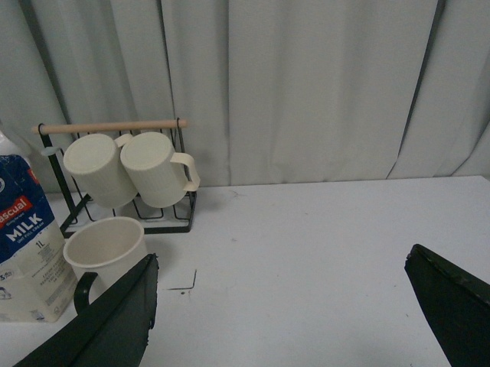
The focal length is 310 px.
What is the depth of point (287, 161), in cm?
61.6
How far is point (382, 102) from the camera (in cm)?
53.6
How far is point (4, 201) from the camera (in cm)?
30.5
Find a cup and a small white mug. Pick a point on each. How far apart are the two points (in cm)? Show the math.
Cup: pixel (154, 166), depth: about 41.9 cm
Small white mug: pixel (109, 245), depth: about 42.8 cm
Difference across the image: about 12.9 cm
Depth difference = 42.8 - 41.9 = 0.9 cm
Distance = sqrt(difference across the image^2 + depth difference^2) = sqrt(12.9^2 + 0.9^2) = 12.9 cm
